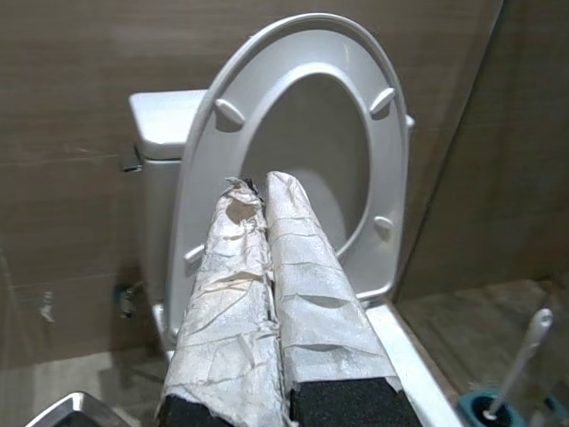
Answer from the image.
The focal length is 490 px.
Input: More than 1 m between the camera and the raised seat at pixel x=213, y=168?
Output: No.
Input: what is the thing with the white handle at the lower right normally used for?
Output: it looks like a toilet brush, which is used for scrubbing the inside of a toilet.
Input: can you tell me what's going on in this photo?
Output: a gripper with two fingers wrapped in worn white tape is pointing toward a white toilet in a bathroom with brown walls.
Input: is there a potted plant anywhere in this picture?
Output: no, there's no potted plant in view.
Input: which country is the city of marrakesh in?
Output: morocco
